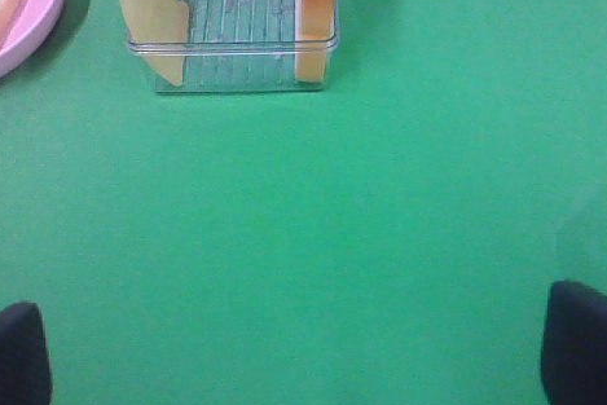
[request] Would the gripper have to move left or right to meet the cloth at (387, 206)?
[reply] right
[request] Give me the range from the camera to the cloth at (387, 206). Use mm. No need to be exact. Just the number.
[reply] 373
